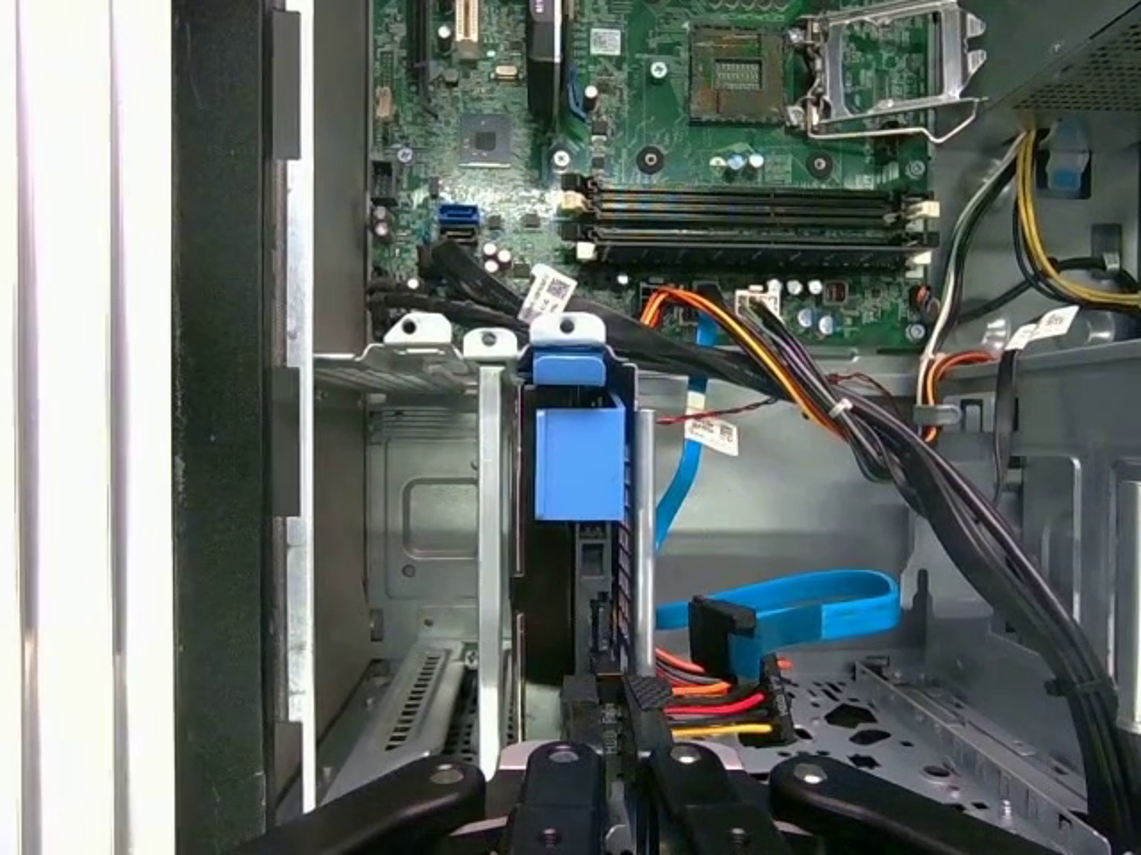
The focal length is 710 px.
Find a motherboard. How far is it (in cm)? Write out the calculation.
Pixel: (615, 143)
Edge pixels: (369, 175), (926, 175)
Span in the image = 926 − 369 = 557 px
Physical span ≈ 24.3 cm
Distance = focal length × physical span ÷ span in the image = 710 × 24.3 ÷ 557 = 31.0 cm
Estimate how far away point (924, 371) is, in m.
0.301
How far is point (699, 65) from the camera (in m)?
0.307
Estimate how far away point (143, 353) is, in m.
0.315
